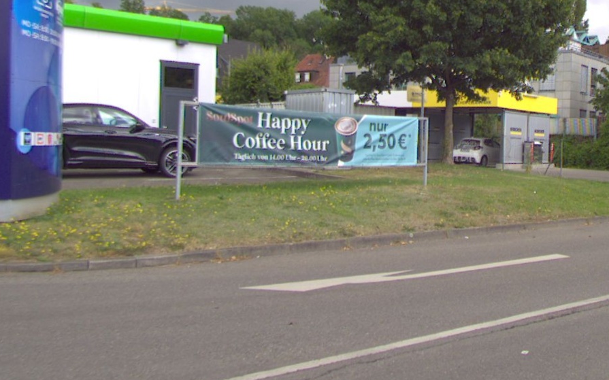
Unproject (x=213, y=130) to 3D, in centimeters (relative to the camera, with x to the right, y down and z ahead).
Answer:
(-148, -97, 1154)

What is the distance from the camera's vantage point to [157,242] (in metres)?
8.86

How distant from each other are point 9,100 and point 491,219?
7.71 metres

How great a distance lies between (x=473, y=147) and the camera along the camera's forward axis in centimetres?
3219

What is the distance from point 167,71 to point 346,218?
1642 centimetres

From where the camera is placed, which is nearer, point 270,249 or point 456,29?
point 270,249

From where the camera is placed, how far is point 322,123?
12.8m

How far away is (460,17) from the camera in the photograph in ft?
56.4

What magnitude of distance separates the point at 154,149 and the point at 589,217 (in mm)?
9848

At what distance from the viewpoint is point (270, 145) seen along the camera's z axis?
12157 mm

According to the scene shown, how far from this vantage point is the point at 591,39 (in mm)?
53494

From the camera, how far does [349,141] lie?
13.1m

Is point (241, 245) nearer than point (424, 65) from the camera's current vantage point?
Yes

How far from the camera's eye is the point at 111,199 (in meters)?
11.1

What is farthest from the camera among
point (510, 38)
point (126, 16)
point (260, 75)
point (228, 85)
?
point (228, 85)

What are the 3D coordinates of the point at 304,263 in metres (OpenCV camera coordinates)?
(0.02, 0.87, 8.51)

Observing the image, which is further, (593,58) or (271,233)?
(593,58)

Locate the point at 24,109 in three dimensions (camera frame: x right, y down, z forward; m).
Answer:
(-3.58, -1.02, 9.37)

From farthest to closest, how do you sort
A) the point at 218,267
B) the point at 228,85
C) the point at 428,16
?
the point at 228,85 > the point at 428,16 > the point at 218,267

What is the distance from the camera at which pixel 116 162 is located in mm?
15918

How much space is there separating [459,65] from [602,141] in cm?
2353

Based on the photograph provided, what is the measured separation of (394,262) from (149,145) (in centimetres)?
917

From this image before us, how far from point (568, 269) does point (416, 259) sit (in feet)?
6.45
